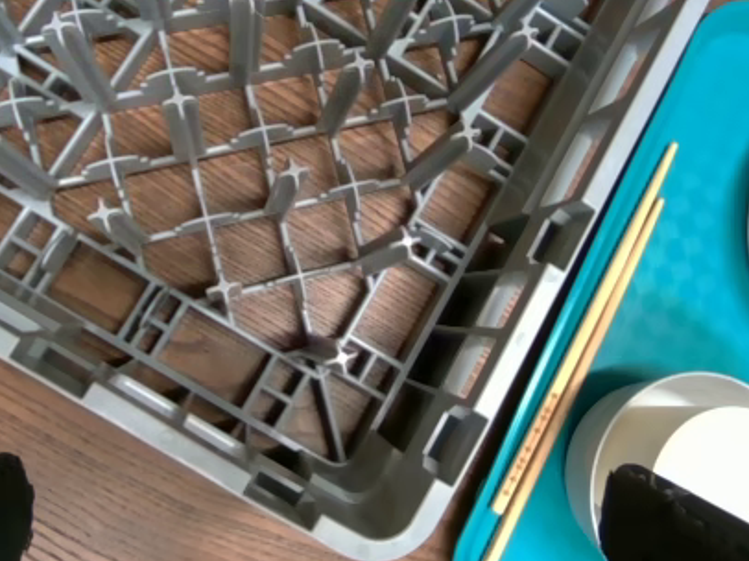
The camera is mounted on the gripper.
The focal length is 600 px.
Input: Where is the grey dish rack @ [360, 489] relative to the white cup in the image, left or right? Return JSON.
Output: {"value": "left"}
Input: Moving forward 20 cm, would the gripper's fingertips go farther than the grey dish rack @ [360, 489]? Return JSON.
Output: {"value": true}
